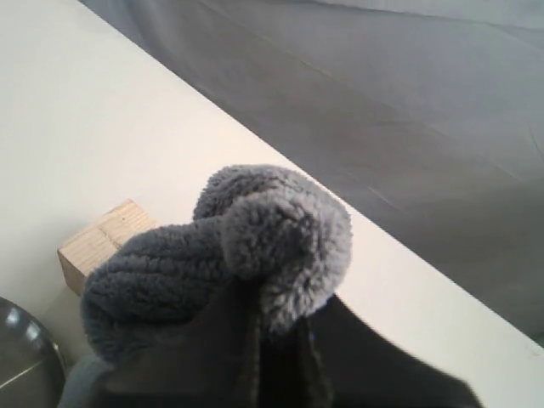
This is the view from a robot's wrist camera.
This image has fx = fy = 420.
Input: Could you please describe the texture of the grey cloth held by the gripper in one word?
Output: Fluffy
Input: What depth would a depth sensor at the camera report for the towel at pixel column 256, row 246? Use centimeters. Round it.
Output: 10 centimeters.
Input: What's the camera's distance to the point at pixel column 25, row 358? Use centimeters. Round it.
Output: 38 centimeters.
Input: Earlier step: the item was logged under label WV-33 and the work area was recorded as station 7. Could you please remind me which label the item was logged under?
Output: The item was logged under label WV-33.
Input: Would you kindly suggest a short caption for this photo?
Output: Gripper holding a grey cloth
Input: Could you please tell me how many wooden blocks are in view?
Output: One wooden block
